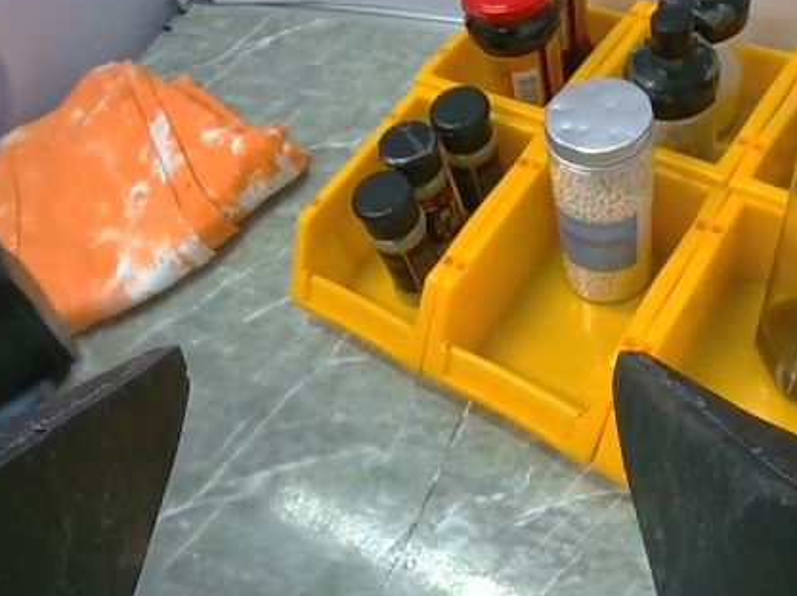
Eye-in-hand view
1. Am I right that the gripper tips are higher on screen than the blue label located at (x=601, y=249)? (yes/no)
No.
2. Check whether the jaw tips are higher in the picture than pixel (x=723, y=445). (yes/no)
Yes.
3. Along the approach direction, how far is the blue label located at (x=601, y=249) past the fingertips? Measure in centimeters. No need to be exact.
Approximately 22 centimeters.
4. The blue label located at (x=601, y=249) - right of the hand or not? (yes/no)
yes
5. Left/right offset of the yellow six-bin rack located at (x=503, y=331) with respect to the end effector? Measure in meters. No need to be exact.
Approximately 0.06 meters right.
